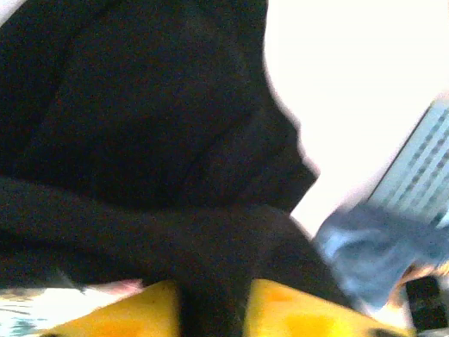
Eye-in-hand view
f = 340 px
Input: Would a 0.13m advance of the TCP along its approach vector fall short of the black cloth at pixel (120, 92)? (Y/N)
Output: N
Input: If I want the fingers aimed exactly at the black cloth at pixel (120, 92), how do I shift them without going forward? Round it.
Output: Jog 0.05m left and 0.03m up.
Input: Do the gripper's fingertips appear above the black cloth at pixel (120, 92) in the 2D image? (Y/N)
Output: N.
